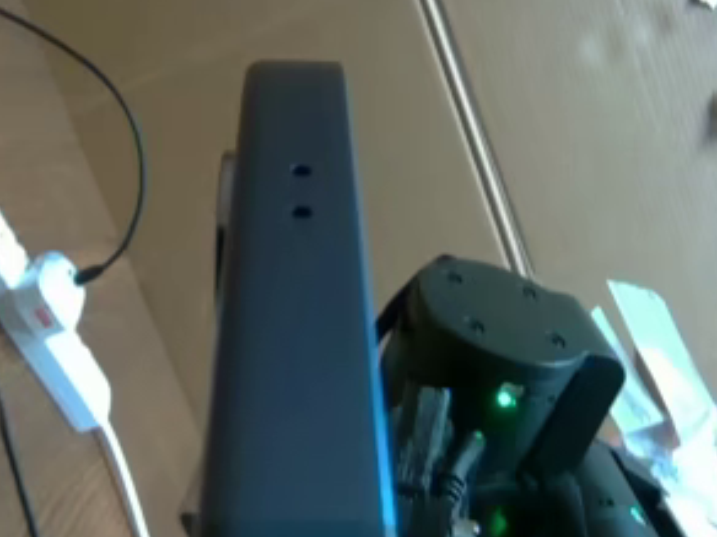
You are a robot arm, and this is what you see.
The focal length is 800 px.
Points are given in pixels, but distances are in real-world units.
Straight-line distance, the spot at pixel [195, 256] to the spot at pixel [703, 337]: 0.614 metres.
The nearer to the camera, of the spot at pixel [701, 172] and the spot at pixel [141, 535], is the spot at pixel [141, 535].
The estimated depth of the spot at pixel [195, 256] from the camera is 0.971 metres.
